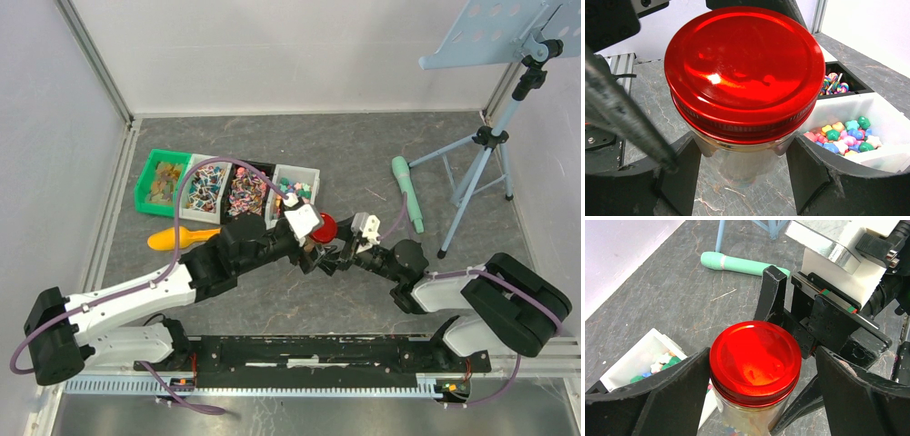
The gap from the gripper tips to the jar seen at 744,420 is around 50 mm.
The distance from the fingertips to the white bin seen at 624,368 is 329 mm.
